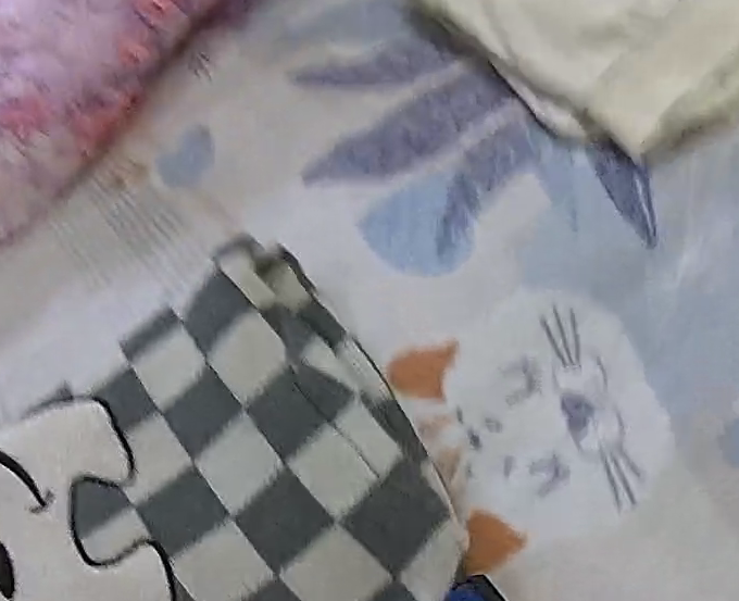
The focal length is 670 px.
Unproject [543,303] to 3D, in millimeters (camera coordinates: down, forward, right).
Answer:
(-1, 467, 125)

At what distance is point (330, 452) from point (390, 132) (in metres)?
0.291

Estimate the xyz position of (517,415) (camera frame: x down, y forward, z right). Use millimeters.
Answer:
(71, 431, 99)

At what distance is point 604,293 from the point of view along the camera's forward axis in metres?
0.464

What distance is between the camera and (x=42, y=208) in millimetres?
604

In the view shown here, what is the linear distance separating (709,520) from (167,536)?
358 mm

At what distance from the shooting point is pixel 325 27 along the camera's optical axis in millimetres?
668

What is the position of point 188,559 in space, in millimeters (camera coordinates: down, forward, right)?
(167, 398, -112)

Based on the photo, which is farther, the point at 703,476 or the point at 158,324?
the point at 158,324

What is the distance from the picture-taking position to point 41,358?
1.699ft

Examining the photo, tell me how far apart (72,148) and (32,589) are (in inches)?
16.46

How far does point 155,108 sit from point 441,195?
0.323 metres

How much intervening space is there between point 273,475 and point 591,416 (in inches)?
8.42

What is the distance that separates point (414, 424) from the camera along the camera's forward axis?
437mm

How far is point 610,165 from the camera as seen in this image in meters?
0.511

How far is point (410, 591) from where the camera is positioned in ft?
1.211

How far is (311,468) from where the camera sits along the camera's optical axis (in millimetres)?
414

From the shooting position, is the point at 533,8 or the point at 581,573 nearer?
the point at 581,573

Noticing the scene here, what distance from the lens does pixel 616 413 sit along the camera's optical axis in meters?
0.421

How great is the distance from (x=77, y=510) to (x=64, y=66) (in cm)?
42.2

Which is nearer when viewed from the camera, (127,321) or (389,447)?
(389,447)
